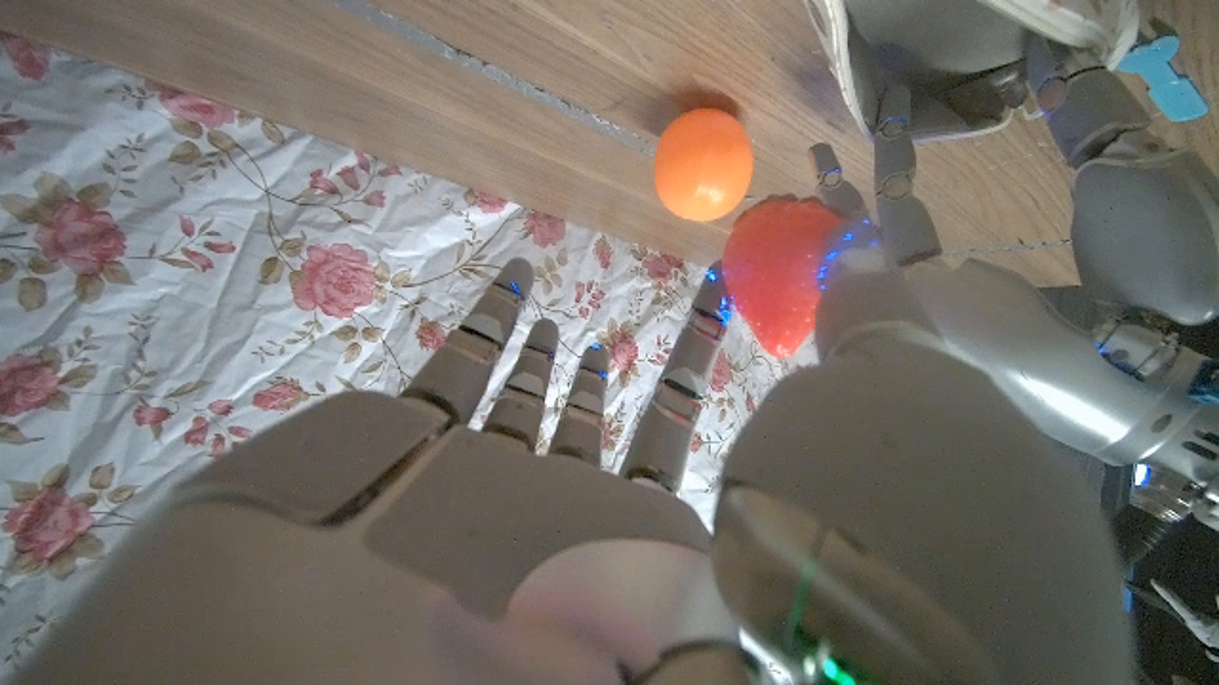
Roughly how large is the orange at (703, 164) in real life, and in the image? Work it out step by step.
Physical size ≈ 6.9 cm
Edges: (656, 164), (751, 164)
Size in the image = 751 - 656 = 95 px
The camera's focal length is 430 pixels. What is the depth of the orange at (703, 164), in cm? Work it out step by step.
Distance from the camera = focal length · physical size / size in the image = 430 · 6.9 / 95 = 31.2 cm
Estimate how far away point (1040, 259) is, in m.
0.522
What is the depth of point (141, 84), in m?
0.388
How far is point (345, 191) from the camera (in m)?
0.479
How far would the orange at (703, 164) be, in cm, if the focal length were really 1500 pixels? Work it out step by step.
Distance from the camera = focal length · physical size / size in the image = 1500 · 6.9 / 95 = 108.9 cm
